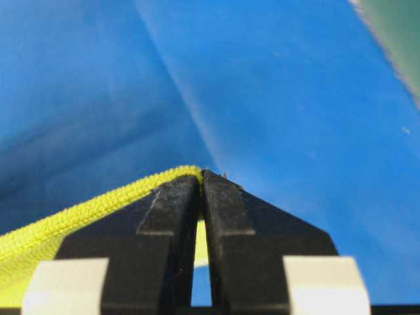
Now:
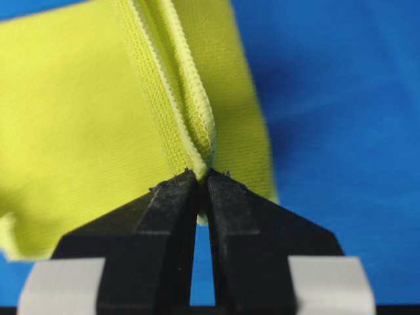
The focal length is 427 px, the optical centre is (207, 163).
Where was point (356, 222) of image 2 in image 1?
hidden
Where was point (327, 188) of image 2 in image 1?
hidden
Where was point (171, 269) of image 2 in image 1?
on the gripper
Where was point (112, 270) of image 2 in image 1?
on the gripper
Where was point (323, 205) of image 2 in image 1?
hidden
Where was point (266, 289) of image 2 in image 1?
on the gripper
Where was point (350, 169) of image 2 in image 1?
hidden
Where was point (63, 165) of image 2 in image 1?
out of view
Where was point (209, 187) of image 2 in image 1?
on the gripper
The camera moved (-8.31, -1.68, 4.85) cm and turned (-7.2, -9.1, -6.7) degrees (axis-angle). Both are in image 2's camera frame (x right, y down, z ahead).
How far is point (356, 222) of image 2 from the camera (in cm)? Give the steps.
Same point in image 1: hidden, so can't triangulate
Depth ~ 24.8 cm
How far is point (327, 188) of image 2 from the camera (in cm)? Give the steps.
Same point in image 1: hidden, so can't triangulate
Depth ~ 25.0 cm
